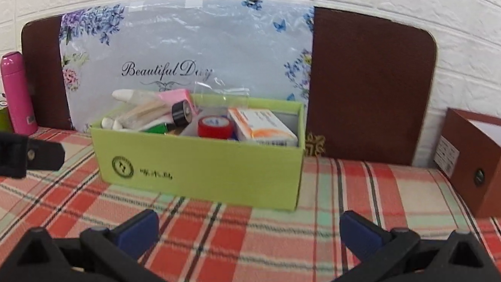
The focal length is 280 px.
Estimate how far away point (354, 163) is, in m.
0.444
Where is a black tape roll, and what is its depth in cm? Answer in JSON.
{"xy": [180, 109], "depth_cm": 40.8}
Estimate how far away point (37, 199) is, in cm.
32.4
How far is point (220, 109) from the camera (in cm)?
46.0
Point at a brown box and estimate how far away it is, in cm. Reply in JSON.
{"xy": [489, 166], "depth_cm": 28.2}
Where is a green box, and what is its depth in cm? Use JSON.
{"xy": [231, 172], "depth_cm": 32.7}
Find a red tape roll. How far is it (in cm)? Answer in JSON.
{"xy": [212, 127], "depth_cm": 35.7}
